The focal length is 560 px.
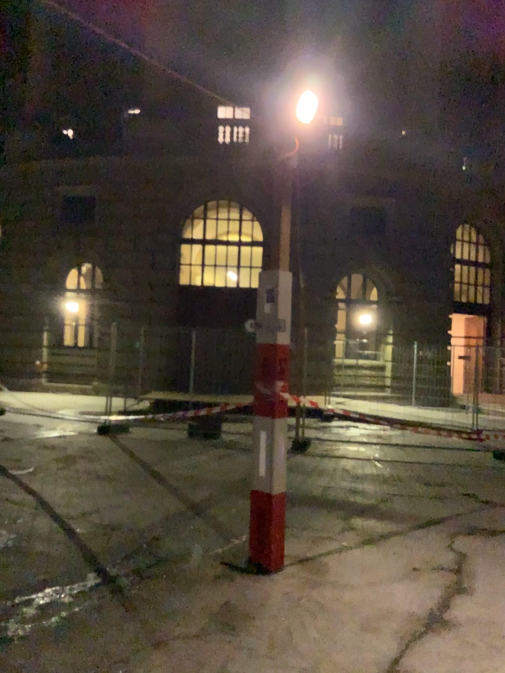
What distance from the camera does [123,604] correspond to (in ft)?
10.1

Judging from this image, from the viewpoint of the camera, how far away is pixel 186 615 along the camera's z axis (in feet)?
9.88

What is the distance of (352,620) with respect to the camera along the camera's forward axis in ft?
10.0

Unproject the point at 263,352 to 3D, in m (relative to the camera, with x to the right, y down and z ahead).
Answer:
(0.08, 0.16, 3.79)

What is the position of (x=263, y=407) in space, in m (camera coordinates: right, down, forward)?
(0.08, 0.53, 3.82)

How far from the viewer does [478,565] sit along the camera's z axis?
4051 mm

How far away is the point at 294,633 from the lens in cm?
287

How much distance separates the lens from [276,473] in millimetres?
3850

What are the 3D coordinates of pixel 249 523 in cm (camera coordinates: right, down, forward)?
(-1, 131, 382)

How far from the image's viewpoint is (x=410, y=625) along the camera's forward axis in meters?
3.03

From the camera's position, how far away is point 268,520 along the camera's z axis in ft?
12.3

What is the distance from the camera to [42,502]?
15.9ft

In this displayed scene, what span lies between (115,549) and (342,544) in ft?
5.65

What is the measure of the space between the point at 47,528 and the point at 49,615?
1405 millimetres
